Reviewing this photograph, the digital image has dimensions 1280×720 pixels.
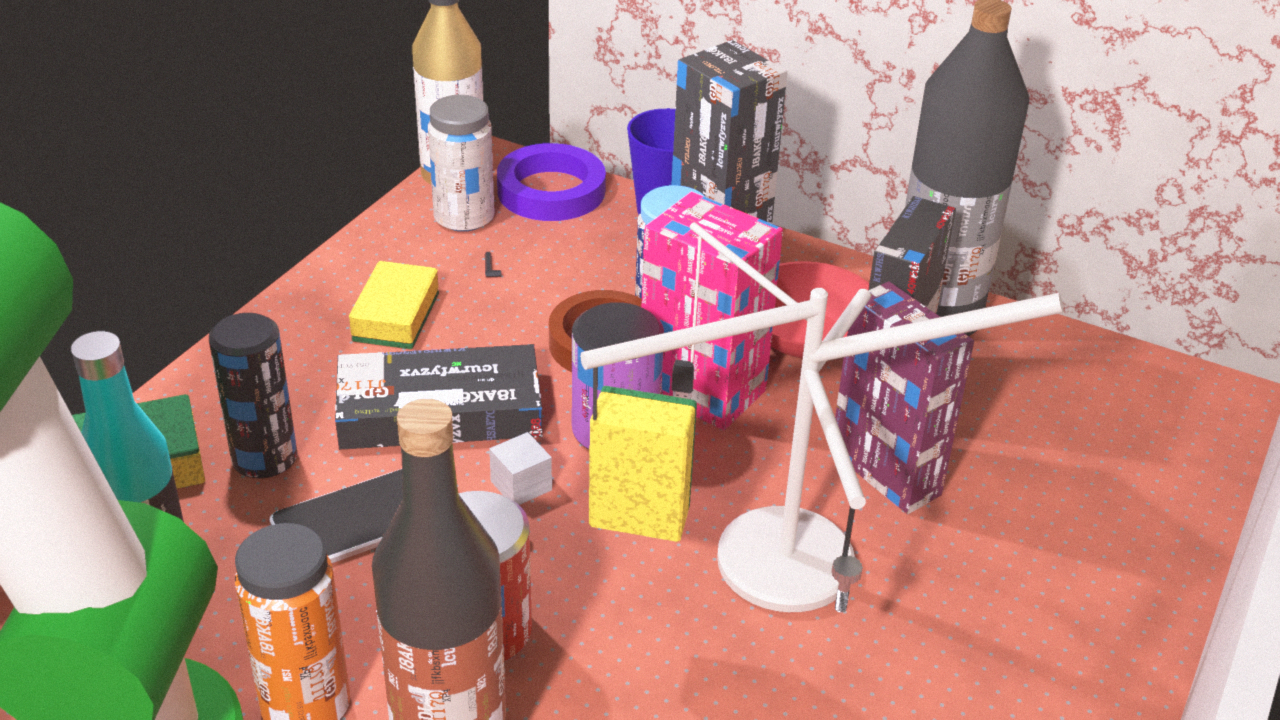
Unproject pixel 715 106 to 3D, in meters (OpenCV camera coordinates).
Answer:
(0.067, -0.225, 1.354)

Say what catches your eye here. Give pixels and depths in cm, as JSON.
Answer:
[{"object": "block", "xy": [521, 469], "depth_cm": 119.7}]

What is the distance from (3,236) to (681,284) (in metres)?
0.57

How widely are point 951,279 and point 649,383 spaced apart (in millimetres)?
313

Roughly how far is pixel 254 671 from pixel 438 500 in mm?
237

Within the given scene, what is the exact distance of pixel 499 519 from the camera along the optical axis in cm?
104.8

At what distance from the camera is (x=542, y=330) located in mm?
1395

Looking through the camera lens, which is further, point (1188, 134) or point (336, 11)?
point (336, 11)

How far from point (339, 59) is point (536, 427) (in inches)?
93.90

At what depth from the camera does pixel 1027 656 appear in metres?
1.11

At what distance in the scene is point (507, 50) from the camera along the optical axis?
351.8 cm

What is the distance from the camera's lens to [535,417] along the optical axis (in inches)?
49.81

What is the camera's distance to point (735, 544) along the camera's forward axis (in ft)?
3.84

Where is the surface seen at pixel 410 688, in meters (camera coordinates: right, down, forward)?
(-0.140, 0.201, 0.933)

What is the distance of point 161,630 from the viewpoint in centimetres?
89.5

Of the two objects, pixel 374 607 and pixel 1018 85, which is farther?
pixel 1018 85

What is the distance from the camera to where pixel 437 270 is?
57.61 inches

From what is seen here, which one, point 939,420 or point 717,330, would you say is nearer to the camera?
point 717,330
